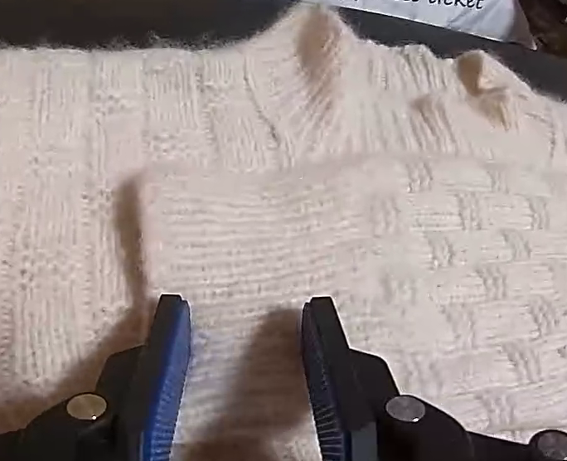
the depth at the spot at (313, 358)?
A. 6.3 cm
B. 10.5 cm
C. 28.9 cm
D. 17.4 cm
B. 10.5 cm
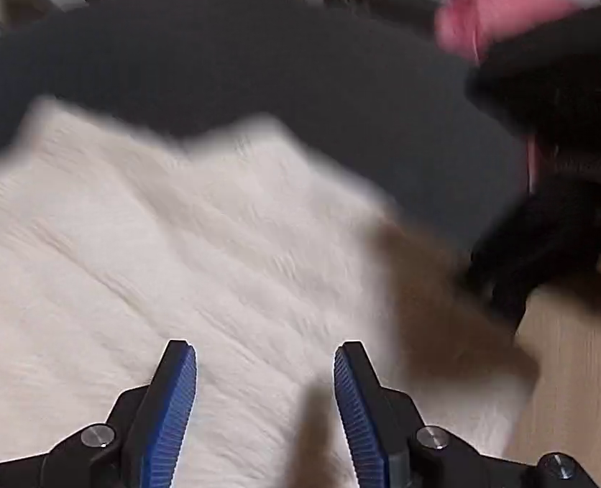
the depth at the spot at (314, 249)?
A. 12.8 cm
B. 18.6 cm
B. 18.6 cm
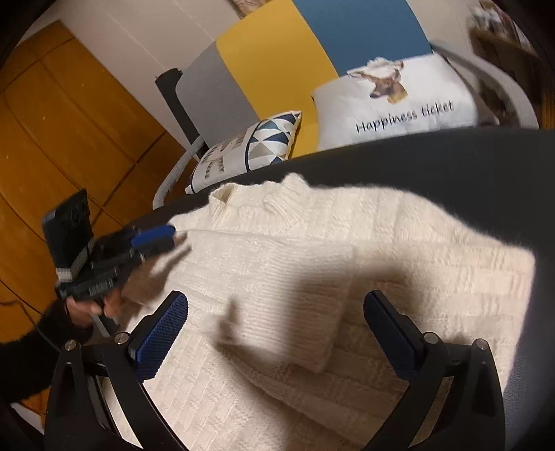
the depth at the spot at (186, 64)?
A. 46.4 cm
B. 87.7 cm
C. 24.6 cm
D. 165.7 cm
B. 87.7 cm
